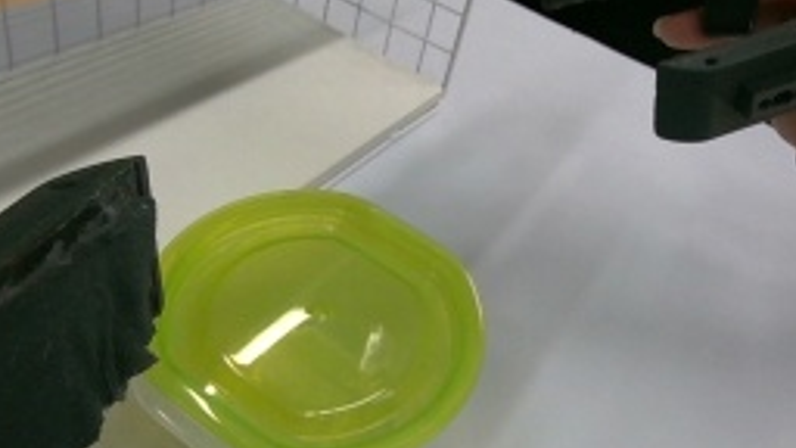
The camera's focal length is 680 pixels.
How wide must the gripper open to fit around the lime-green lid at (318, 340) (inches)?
about 4.0 inches
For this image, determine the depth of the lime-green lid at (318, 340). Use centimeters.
about 20.5 centimeters
